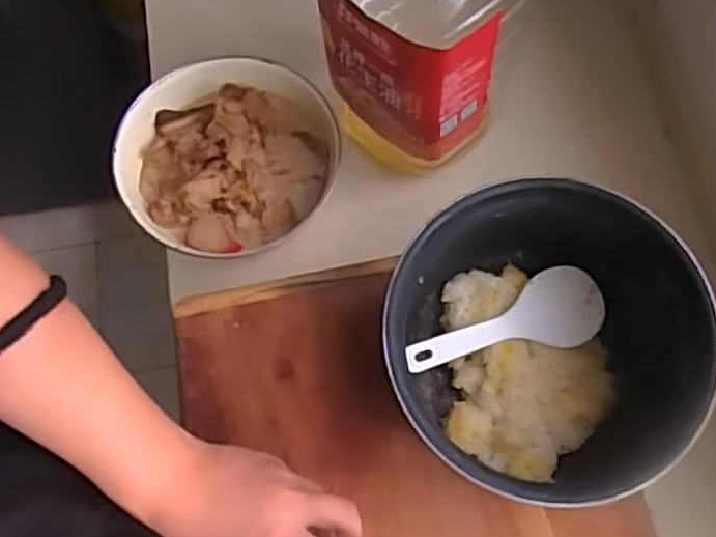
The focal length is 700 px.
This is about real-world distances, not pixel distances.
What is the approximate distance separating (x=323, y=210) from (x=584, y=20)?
1.266 feet

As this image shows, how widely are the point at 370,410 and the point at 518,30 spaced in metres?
0.506

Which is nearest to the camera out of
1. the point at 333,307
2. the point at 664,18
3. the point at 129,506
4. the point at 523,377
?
the point at 129,506

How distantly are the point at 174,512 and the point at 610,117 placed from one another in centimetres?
60.7

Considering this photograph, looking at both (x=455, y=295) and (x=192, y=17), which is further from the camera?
(x=192, y=17)

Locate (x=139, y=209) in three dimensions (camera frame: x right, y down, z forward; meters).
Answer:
(-0.193, -0.052, 0.646)

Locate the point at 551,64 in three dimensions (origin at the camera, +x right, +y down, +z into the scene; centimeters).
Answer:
(23.2, -24.4, 82.3)

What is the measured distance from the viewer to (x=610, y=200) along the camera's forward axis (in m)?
0.504

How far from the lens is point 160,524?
1.561 ft

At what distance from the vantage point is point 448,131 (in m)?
0.616

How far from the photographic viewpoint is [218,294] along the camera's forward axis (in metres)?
0.664

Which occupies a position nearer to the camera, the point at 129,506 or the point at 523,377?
the point at 129,506

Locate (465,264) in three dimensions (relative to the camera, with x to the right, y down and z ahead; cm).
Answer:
(9.4, -0.3, 60.5)

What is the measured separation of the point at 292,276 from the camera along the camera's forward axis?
2.200ft

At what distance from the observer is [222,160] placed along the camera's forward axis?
2.140 ft

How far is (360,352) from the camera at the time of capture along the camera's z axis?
0.642 metres

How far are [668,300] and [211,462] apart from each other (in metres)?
0.363

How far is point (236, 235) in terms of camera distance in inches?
25.67

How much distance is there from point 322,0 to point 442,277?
0.245 m

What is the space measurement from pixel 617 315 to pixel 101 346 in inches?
16.06

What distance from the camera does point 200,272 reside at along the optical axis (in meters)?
0.681

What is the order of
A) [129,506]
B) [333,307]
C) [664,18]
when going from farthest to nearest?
[664,18] → [333,307] → [129,506]
